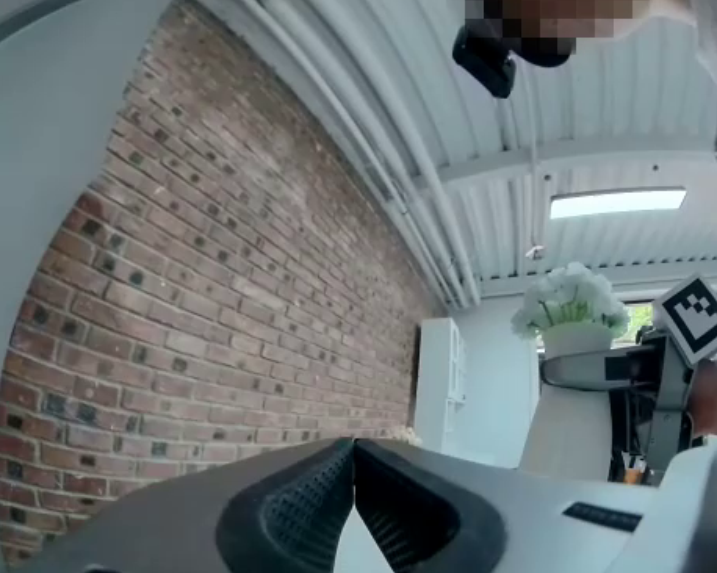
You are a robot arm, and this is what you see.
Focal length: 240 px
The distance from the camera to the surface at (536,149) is 4 feet.
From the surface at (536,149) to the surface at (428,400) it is 6 feet.
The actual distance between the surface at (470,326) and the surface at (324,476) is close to 11 feet.
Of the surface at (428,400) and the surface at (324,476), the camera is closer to the surface at (324,476).
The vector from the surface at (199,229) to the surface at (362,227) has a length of 3 feet.
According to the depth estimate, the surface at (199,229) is 2 feet from the camera.
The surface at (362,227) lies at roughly 5 feet from the camera.
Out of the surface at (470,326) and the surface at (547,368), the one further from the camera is the surface at (470,326).
